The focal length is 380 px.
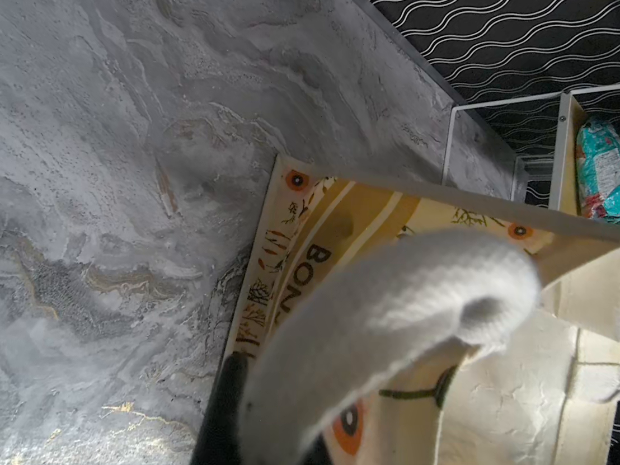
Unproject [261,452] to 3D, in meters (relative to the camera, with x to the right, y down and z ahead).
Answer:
(-0.010, 0.040, 0.076)

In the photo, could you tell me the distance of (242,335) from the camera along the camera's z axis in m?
0.39

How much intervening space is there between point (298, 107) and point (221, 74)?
0.10 m

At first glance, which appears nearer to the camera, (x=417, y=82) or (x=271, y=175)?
(x=271, y=175)

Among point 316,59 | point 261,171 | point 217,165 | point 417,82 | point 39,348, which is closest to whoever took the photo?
point 39,348

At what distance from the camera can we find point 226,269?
1.234 ft

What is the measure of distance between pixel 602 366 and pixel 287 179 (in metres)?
0.31

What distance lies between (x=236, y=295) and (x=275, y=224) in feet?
0.26

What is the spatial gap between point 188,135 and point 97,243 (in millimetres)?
120

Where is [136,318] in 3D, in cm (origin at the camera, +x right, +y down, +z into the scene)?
(-15.2, 6.9, 31.7)

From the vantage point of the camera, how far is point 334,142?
47.2cm

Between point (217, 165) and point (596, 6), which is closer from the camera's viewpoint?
point (217, 165)

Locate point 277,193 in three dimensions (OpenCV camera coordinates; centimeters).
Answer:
(-3.8, -4.1, 40.6)

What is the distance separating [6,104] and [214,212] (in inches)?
7.23

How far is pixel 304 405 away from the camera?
0.08 metres

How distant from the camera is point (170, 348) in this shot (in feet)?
1.12

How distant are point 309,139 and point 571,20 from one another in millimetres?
379

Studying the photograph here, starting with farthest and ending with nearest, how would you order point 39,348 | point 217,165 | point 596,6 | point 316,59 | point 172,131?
point 596,6 > point 316,59 > point 217,165 > point 172,131 > point 39,348

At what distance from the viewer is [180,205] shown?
335mm

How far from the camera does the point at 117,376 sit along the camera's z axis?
31.0 cm

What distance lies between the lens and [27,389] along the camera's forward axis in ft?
0.87

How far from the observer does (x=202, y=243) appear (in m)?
0.35

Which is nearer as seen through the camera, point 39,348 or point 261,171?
point 39,348
